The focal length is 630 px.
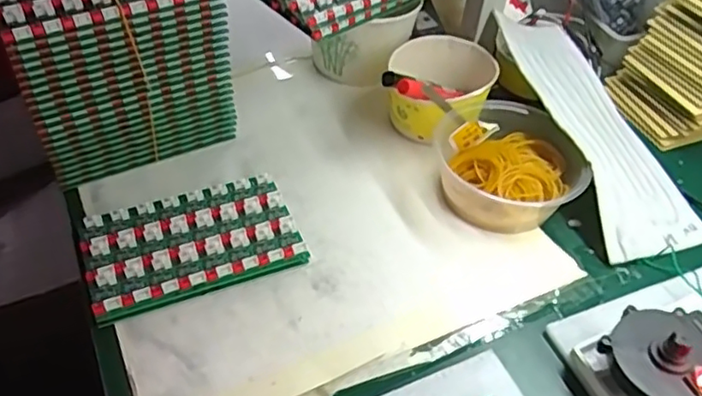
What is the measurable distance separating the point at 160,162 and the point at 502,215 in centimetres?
33.3

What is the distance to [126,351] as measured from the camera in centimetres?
47.5

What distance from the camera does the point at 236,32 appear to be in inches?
29.04

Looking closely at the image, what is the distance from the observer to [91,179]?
0.597 metres

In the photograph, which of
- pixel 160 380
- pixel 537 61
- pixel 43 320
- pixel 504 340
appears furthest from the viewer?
pixel 43 320

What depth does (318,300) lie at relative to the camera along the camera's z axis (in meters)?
0.518

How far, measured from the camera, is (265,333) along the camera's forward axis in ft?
1.624

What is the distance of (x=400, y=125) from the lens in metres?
0.670

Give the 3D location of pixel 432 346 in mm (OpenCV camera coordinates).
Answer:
(64, 117, 495)

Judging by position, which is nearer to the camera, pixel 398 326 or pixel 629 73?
pixel 398 326

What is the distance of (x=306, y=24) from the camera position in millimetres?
628

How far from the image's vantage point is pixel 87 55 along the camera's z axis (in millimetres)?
517

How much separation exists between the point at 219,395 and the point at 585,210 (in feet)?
1.217

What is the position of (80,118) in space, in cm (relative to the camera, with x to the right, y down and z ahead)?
(-23.9, -7.0, 55.9)

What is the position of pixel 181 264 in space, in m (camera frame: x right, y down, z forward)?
(-0.140, 0.054, 0.518)

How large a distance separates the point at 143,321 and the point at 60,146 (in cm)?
18.7

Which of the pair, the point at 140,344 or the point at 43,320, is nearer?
the point at 140,344

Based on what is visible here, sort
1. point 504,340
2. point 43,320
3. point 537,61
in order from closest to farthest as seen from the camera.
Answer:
point 504,340 → point 537,61 → point 43,320

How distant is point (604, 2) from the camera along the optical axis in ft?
2.365

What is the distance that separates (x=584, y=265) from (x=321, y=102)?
329 mm

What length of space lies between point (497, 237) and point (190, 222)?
0.278m

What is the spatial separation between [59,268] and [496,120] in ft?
2.513

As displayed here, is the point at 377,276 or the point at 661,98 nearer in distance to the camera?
the point at 377,276
